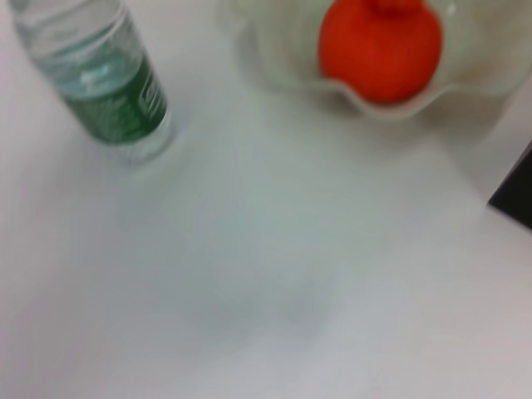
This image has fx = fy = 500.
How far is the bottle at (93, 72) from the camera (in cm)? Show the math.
Physical size ≈ 5.4 cm
Edge pixels: (55, 89), (145, 50)
Size in pixels = sqrt((145 - 55)^2 + (89 - 50)^2) = 98 px
Distance = focal length * physical size / size in pixels = 500 * 5.4 / 98 = 27.6 cm
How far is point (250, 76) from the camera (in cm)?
38.3
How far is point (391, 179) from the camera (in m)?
0.341
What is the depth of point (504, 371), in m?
0.288
